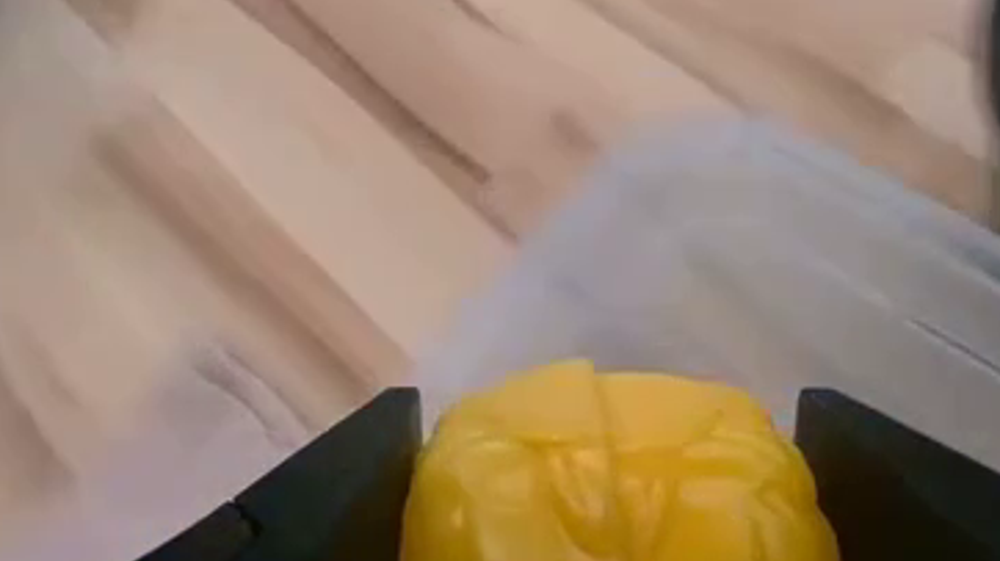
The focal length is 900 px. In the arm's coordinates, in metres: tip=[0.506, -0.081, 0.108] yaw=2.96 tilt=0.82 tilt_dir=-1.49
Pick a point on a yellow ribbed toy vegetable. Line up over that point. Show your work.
Yellow ribbed toy vegetable: pixel (620, 554)
Where the gripper would land: (629, 424)
Gap right in the image: about 0.003 m
Gap up in the image: about -0.018 m
Image right, in the arm's axes = (cos(yaw), sin(yaw)) = (cos(2.96), sin(2.96)) = (-0.984, 0.181)
Image up, in the arm's axes = (-sin(yaw), cos(yaw)) = (-0.181, -0.984)
Move = gap right * image right + gap up * image up = 0.003 * (-0.984, 0.181) + (-0.018) * (-0.181, -0.984) = (0.000, 0.018) m
Target = tip + move = (0.506, -0.081) + (0.000, 0.018) = (0.506, -0.063) m
Length of the move = sqrt(0.000^2 + 0.018^2) = 0.018 m
Lined up already (within 0.02 m)? 0.018 < 0.02, so yes
